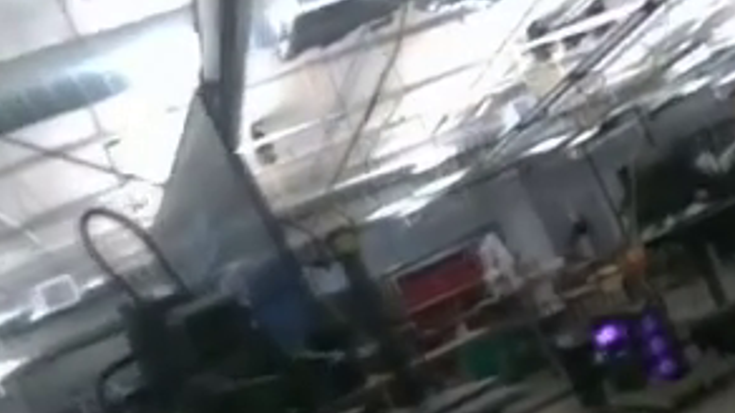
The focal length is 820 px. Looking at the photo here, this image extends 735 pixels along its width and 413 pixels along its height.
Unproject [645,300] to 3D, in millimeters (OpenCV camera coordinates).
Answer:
(1665, 563, 4745)

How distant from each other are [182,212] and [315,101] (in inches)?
152.33

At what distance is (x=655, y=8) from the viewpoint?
5336mm

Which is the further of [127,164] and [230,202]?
[127,164]

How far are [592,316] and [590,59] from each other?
1.673m

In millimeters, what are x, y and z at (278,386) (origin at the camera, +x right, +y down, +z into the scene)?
(-63, 129, 576)

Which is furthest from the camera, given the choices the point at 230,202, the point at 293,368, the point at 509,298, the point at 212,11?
the point at 509,298

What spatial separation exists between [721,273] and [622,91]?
4.469 feet

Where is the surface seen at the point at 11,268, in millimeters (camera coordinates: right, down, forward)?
(-2088, 377, 4947)

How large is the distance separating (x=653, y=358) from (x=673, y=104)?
5.822 ft

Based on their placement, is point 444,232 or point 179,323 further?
point 444,232

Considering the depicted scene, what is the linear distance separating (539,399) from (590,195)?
54.36 inches

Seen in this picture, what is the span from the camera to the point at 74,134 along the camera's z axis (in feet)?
15.323

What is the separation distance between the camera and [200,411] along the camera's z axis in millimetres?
562

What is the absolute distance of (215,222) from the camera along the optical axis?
1214 mm

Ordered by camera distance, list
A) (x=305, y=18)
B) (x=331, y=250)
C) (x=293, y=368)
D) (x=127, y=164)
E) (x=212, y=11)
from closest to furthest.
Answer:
1. (x=293, y=368)
2. (x=331, y=250)
3. (x=212, y=11)
4. (x=305, y=18)
5. (x=127, y=164)

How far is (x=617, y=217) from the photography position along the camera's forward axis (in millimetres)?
5185

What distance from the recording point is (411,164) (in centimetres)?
534.4

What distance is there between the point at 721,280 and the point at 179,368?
15.483 feet

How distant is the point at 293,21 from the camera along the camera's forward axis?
4205mm

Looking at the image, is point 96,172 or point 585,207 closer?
point 96,172

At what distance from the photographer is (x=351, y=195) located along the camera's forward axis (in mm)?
5306

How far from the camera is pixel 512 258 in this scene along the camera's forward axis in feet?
17.219
